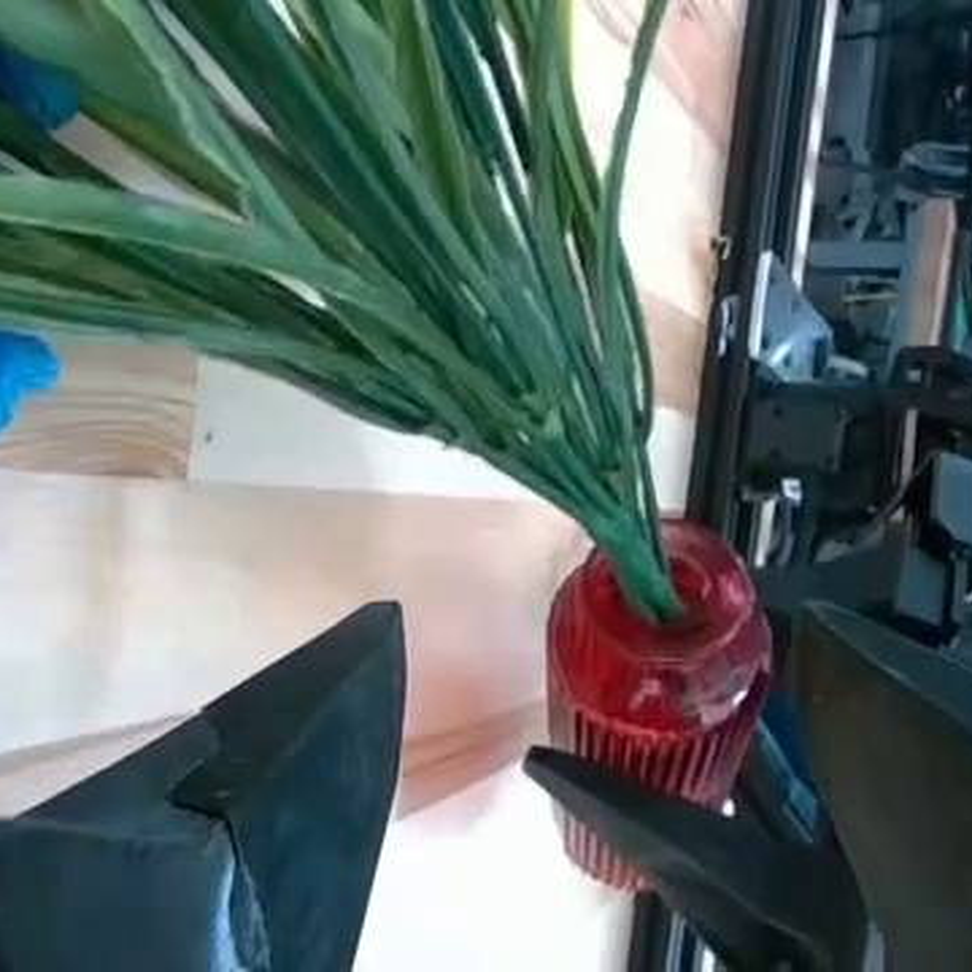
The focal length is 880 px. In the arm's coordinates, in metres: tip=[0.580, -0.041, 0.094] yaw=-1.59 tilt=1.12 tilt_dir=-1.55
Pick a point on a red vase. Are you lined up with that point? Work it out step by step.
Red vase: at (657, 689)
Spot straight below the gripper: (117, 542)
Gap right in the picture: about 0.061 m
Gap up in the picture: about -0.040 m
Picture right, in the arm's axes = (cos(yaw), sin(yaw)) = (cos(-1.59), sin(-1.59)) = (-0.019, -1.000)
Picture up, in the arm's axes = (-sin(yaw), cos(yaw)) = (1.000, -0.019)
Move = gap right * picture right + gap up * picture up = 0.061 * (-0.019, -1.000) + (-0.040) * (1.000, -0.019) = (-0.041, -0.060) m
New position = tip + move = (0.580, -0.041) + (-0.041, -0.060) = (0.539, -0.101) m
Distance to move = sqrt((-0.041)^2 + (-0.060)^2) = 0.073 m
Lined up (within 0.02 m)? 0.073 >= 0.02, so no
